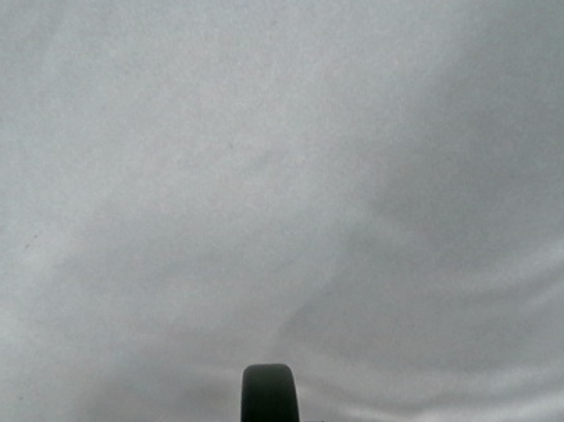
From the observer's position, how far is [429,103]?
0.827 feet

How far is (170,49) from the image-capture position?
24.9 centimetres

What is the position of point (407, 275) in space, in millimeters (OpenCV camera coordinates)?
(63, 32, 265)

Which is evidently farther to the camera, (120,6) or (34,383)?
(34,383)

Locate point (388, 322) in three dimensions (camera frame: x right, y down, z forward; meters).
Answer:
(0.054, 0.057, 0.269)

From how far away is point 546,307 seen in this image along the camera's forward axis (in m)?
0.27

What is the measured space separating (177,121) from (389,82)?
9.9cm

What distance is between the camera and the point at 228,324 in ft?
0.88

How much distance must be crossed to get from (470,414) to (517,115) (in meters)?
0.16

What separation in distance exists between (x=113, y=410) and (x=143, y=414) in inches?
0.62

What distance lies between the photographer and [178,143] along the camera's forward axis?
10.04 inches

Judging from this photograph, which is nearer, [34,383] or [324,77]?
[324,77]

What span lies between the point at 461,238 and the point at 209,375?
14.6cm

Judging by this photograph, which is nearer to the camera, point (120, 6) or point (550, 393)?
point (120, 6)

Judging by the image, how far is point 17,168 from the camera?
0.842 feet

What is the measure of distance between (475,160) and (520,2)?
0.239 ft

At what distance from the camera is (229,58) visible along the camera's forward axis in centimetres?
24.9

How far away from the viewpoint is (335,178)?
0.26m

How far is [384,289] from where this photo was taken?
26.6 centimetres

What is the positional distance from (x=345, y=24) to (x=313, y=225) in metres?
0.09

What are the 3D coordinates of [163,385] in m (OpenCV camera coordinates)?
(-0.061, 0.090, 0.273)
